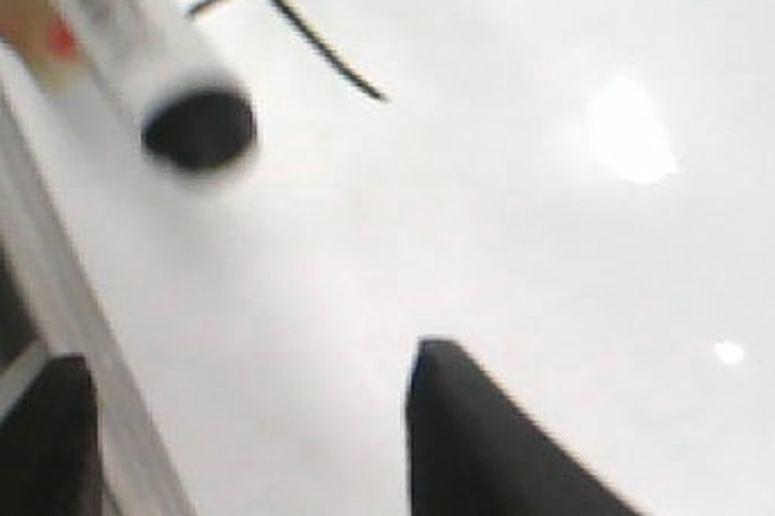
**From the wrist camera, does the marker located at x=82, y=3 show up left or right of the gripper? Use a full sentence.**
With the gripper as reference, the marker located at x=82, y=3 sits to the left.

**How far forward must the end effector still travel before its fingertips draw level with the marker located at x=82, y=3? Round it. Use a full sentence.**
For the fingertips to be even with the marker located at x=82, y=3, the arm must advance 2 inches.

